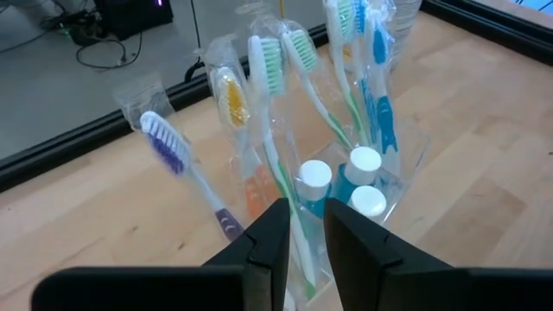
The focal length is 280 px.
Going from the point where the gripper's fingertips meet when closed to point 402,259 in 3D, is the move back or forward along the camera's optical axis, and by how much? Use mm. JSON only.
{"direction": "back", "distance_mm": 49}

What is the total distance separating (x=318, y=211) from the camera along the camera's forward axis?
200mm

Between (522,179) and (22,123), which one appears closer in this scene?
(522,179)

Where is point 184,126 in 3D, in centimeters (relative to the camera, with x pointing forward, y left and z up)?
(34.7, 11.7, 3.9)

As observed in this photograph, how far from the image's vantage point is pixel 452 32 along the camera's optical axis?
0.490 meters

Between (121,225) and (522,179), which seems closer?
(121,225)

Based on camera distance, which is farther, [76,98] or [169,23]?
[169,23]

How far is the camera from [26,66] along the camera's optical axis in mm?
1839

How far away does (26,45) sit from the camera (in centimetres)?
199.8

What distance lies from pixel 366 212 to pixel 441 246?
0.444 ft

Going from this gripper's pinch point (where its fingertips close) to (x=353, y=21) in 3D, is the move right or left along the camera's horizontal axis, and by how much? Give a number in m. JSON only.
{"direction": "right", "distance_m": 0.041}

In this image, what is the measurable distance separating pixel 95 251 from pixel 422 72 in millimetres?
470

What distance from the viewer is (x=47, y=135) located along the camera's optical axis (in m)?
1.478

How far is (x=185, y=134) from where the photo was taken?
337 mm

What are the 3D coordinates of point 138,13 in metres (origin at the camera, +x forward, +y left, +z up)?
(2.002, 1.012, 1.047)

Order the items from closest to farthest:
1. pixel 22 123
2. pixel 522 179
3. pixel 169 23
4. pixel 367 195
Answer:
pixel 367 195 < pixel 522 179 < pixel 22 123 < pixel 169 23

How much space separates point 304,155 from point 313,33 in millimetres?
237

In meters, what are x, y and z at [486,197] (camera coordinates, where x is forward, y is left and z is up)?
(0.288, -0.215, -0.041)

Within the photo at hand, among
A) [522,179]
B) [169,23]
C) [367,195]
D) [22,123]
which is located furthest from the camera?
[169,23]

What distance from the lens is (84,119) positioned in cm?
154.3

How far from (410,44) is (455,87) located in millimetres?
118

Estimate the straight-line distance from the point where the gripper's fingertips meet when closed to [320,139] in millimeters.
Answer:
233

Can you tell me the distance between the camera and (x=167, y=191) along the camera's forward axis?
291 mm

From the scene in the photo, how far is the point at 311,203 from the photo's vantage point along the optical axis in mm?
196

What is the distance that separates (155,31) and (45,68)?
2.512 ft

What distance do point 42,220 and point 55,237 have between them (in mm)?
27

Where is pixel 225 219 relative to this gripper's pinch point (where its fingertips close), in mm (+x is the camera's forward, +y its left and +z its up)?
(58, 42, -18)
